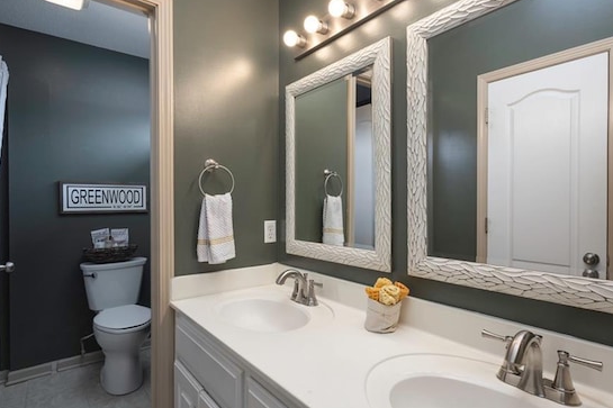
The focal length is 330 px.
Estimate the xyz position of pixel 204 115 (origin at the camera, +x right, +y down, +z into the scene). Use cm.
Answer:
(-47, -40, 150)

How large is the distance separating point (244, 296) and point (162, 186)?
1.96 ft

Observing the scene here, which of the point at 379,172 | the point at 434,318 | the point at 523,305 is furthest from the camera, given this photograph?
the point at 379,172

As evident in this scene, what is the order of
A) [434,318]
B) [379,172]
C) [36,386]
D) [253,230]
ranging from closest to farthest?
[434,318] < [379,172] < [253,230] < [36,386]

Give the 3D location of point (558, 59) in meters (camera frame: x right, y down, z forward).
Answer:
(0.62, -0.36, 0.82)

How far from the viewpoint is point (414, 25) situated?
1100 millimetres

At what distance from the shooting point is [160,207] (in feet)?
4.51

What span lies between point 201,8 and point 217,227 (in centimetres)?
99

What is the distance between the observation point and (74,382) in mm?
2202

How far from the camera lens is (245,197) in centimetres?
164

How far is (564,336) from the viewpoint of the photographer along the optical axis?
78 centimetres

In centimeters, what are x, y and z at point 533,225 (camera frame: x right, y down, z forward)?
(59, 6, 87)

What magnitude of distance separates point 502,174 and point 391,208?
1.21 feet

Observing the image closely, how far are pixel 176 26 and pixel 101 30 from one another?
126 centimetres

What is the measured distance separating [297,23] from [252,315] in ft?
4.55

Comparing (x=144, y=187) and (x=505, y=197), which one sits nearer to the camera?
(x=505, y=197)

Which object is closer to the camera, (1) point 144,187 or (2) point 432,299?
(2) point 432,299

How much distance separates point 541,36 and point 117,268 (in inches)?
104

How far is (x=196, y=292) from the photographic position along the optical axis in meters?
1.46

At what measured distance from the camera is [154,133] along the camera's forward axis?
1385mm

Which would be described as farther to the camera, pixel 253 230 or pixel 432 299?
pixel 253 230

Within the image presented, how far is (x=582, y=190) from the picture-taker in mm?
783

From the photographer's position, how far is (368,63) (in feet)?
4.13
